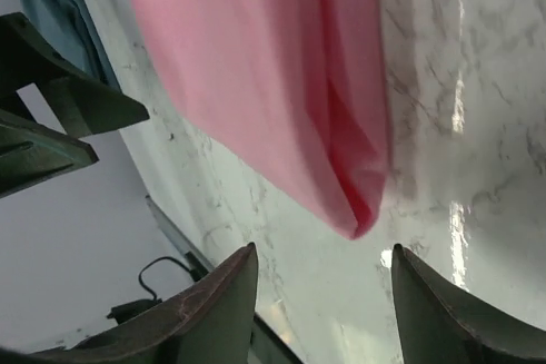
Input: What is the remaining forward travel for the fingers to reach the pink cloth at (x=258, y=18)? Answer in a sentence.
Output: The forward distance from the fingertips along the gripper's axis to the pink cloth at (x=258, y=18) is 3.8 cm.
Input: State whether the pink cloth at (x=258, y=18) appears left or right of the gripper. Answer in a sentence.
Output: Horizontally, the pink cloth at (x=258, y=18) is offset from the gripper to the left.
